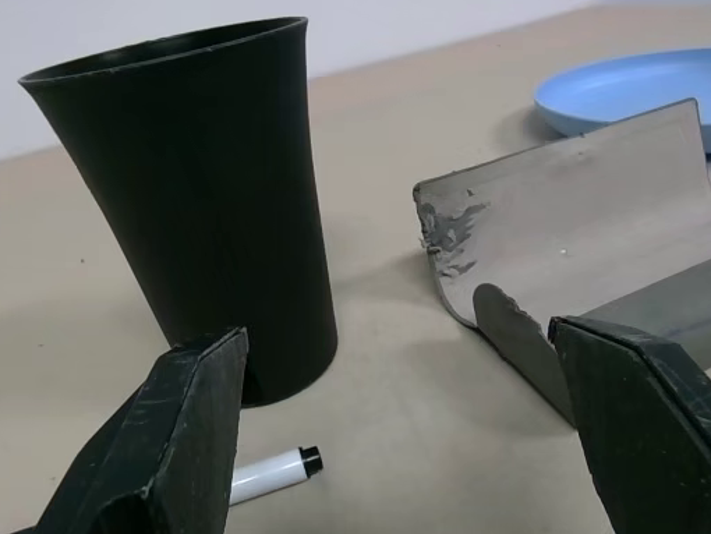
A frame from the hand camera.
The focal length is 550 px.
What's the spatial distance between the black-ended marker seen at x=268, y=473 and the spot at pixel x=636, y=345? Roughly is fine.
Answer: approximately 0.11 m
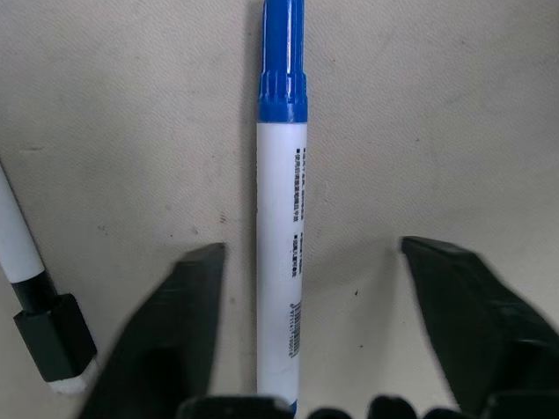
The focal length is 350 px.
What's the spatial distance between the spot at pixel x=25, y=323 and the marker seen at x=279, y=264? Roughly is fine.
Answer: approximately 0.08 m
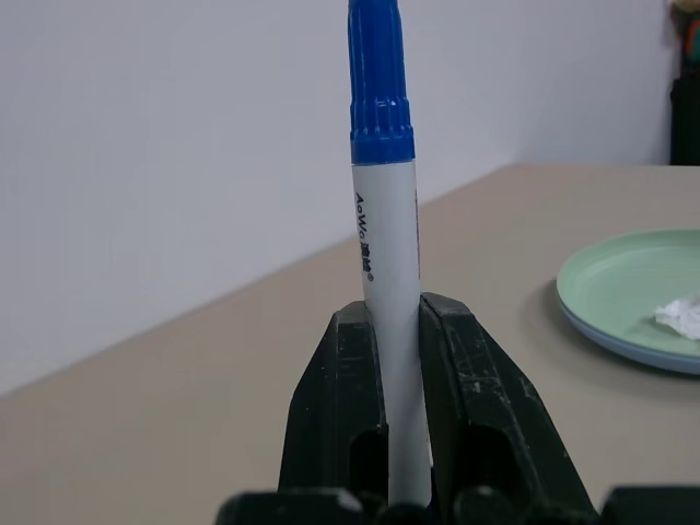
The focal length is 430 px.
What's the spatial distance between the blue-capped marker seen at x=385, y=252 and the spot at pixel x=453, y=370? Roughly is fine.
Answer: approximately 0.03 m
